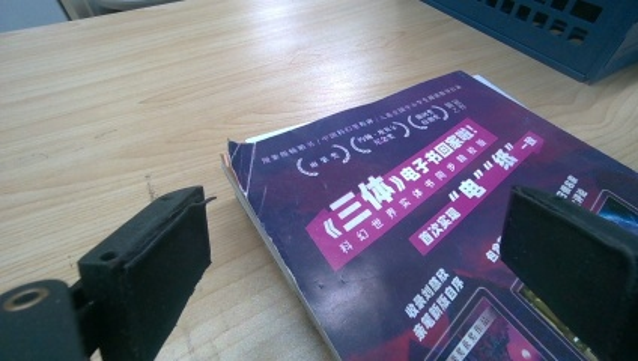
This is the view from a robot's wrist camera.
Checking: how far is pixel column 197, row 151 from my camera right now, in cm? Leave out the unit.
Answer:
21.4
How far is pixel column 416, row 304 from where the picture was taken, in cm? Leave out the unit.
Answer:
12.6
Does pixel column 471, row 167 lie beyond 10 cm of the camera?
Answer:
Yes.
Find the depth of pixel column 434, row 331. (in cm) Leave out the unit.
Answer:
11.9
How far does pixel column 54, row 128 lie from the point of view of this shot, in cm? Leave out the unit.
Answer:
22.6
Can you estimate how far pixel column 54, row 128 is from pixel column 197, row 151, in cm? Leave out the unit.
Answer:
10.7
